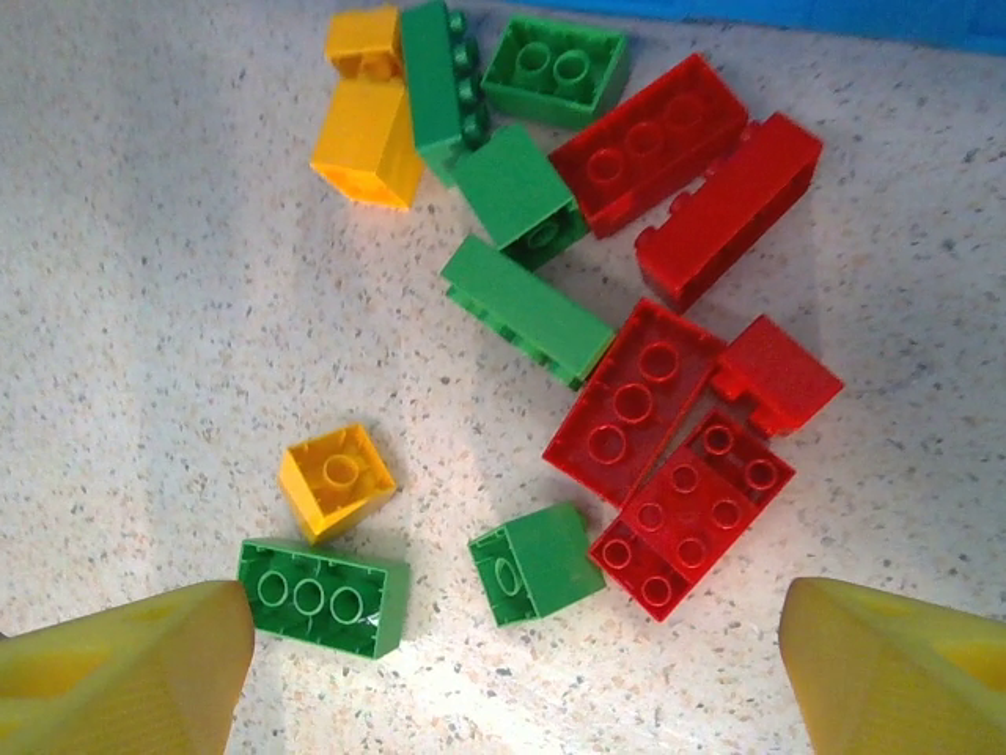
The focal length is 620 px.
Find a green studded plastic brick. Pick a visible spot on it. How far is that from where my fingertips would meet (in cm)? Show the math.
Where the fingertips would meet: at (514, 612), depth: about 9.3 cm
Green studded plastic brick: at (319, 596), depth: about 23.3 cm
Ahead = object depth - fingertip depth = 23.3 - 9.3 = 14.0 cm
Right of the fingertips: about -7.2 cm
Down from the fingertips: about 4.6 cm
Distance = sqrt(ahead^2 + right^2 + down^2) = sqrt(14.0^2 + (-7.2)^2 + 4.6^2) = 16.4 cm
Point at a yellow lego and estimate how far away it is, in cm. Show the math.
Location: (337, 480)
Edge pixels: (292, 502), (380, 458)
Apparent size = sqrt((380 - 292)^2 + (502 - 458)^2) = 98 px
Physical size: about 3.6 cm
Distance = focal length * physical size / apparent size = 620 * 3.6 / 98 = 22.8 cm
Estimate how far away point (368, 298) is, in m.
0.263
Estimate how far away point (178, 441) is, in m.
0.280
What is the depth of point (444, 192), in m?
0.260
